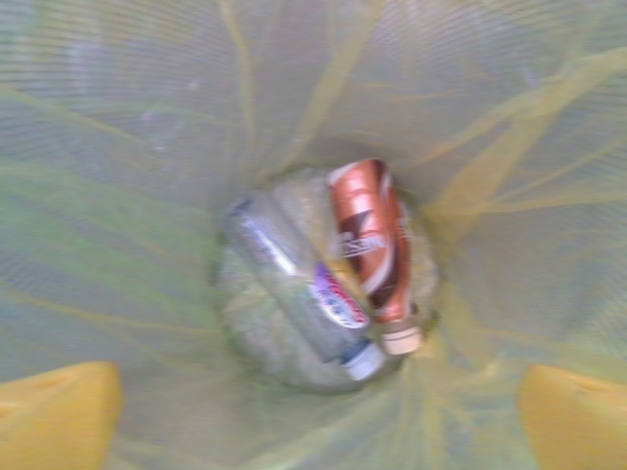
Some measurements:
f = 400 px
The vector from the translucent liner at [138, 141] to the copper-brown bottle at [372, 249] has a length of 19.2 centimeters.
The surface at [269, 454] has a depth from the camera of 19.7 centimeters.
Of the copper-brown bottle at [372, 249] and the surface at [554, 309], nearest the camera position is the surface at [554, 309].
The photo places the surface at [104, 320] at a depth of 19.8 centimeters.
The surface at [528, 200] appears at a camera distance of 20.6 centimeters.
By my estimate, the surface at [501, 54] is 18.1 centimeters from the camera.
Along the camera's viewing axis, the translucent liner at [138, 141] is 22.4 centimeters out.
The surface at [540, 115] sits 17.9 centimeters from the camera.
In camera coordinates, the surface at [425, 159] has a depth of 29.8 centimeters.
